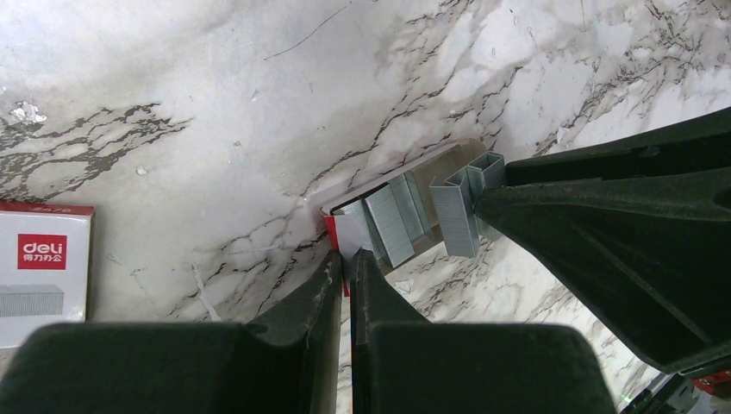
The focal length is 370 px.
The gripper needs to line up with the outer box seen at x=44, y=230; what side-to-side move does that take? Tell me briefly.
Around 7.9 centimeters to the left.
